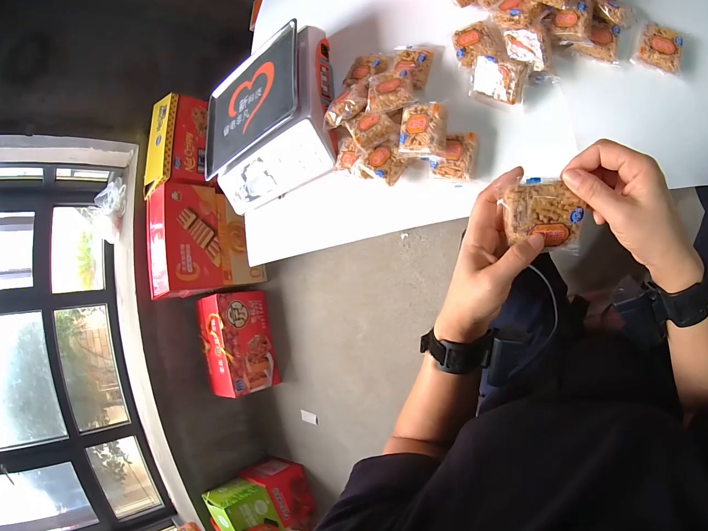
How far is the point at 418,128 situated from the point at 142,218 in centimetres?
132.5

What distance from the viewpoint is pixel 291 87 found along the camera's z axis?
0.552 m

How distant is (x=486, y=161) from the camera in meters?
0.438

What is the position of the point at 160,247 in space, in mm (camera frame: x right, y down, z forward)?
(-752, -74, 1141)

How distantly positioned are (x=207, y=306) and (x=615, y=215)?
1411 mm

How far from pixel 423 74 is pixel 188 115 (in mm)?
1220

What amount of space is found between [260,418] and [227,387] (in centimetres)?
27.3

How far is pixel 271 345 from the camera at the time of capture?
4.858ft

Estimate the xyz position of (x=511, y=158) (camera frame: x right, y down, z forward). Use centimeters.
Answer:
(21.5, -15.4, 42.1)

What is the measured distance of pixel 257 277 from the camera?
1472mm

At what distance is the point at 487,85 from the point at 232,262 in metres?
1.209

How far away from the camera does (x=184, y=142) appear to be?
1.244 m

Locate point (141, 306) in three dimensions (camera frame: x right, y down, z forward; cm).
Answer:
(-93.7, 16.2, 125.1)

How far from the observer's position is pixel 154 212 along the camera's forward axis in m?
1.179

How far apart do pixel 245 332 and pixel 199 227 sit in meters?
0.472

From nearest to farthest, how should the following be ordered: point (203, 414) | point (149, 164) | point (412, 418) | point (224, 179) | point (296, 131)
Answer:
point (412, 418)
point (296, 131)
point (224, 179)
point (149, 164)
point (203, 414)

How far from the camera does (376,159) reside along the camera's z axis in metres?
0.505

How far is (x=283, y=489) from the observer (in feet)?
4.164

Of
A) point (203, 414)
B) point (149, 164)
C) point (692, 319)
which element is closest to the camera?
point (692, 319)

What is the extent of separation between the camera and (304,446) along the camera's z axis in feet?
4.566

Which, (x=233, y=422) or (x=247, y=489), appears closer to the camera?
(x=247, y=489)

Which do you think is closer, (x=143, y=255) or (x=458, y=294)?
(x=458, y=294)

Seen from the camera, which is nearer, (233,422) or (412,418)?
(412,418)
